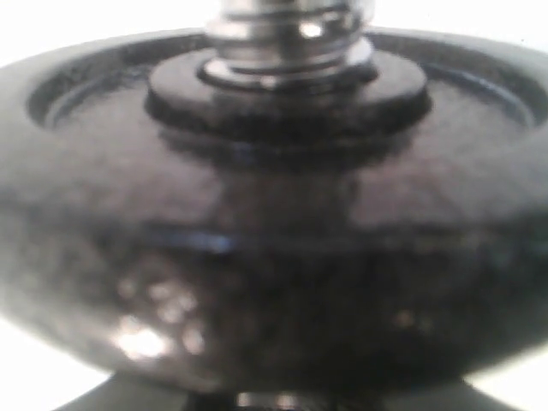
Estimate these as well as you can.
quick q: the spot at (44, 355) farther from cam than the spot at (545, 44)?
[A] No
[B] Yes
[B]
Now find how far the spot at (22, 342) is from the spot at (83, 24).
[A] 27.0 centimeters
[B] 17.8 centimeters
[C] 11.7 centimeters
[B]
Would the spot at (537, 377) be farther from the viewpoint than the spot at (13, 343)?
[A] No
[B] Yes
[A]
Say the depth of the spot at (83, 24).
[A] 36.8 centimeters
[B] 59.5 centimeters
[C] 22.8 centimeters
[C]
